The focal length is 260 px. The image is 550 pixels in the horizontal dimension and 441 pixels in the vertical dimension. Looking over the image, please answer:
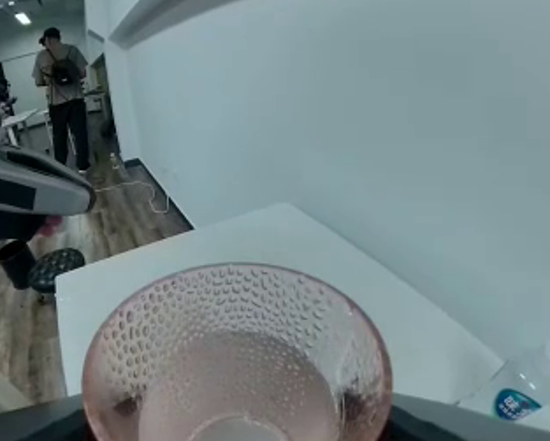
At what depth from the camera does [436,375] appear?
0.336 m

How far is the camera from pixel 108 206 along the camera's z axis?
7.369 ft

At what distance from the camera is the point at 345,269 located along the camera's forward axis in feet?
1.735

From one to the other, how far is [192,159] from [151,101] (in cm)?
90.5

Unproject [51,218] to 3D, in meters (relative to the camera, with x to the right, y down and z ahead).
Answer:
(-0.202, -0.008, 0.197)

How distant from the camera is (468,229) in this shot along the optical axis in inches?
16.71

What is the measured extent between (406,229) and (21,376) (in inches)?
66.04

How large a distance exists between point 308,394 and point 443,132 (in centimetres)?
49.5

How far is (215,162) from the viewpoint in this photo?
48.61 inches

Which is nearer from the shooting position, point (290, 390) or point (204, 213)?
point (290, 390)

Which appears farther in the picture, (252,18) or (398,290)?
(252,18)

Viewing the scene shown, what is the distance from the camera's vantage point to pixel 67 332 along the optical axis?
0.328 m

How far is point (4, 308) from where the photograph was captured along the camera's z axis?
1114mm

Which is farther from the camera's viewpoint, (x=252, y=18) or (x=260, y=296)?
(x=252, y=18)

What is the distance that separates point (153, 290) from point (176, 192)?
2006mm

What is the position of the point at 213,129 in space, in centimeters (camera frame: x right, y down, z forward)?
(-26.6, -41.3, 116.1)

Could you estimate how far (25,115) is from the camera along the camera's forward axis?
295.8 centimetres

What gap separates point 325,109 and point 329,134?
2.33 inches

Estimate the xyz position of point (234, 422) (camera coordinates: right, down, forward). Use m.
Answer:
(-0.013, 0.074, 0.080)

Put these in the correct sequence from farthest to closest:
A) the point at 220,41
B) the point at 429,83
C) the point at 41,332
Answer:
the point at 41,332, the point at 220,41, the point at 429,83

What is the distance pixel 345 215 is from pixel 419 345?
35.3 cm

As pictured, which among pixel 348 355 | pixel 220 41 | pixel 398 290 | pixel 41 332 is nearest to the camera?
pixel 348 355

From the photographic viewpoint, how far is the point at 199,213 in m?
1.598
